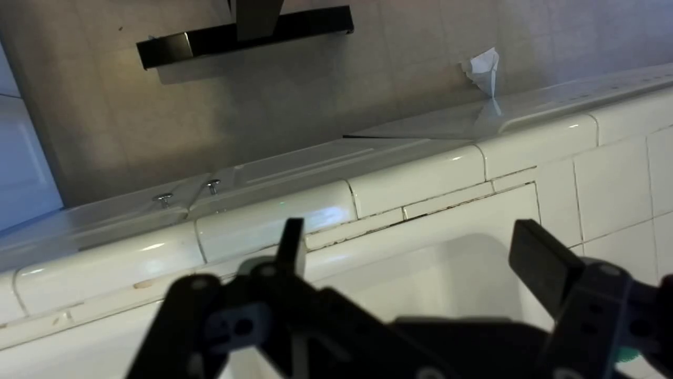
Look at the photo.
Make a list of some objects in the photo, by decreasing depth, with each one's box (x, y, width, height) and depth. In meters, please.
white paper towel: [461, 47, 38, 50]; 1.007 m
white cabinet: [0, 45, 19, 52]; 0.749 m
white cabinet: [0, 95, 62, 136]; 0.709 m
white sink: [314, 234, 209, 88]; 0.584 m

